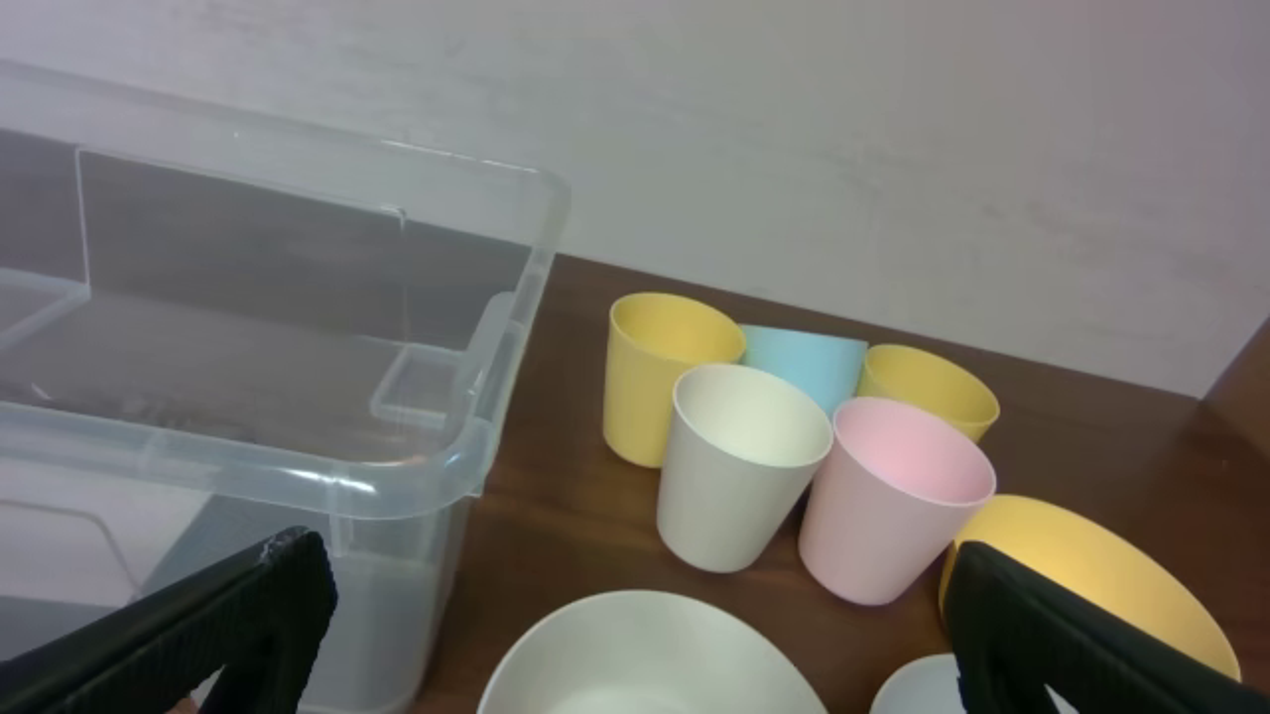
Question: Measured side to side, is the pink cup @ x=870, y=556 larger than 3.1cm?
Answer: Yes

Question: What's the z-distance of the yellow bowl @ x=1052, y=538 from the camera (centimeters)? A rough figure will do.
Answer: 34cm

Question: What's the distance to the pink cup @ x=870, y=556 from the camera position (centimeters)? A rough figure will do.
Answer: 30cm

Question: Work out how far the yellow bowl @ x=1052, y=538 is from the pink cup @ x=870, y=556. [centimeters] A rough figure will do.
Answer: 12cm

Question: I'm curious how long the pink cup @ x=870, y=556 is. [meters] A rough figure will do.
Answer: 0.10m

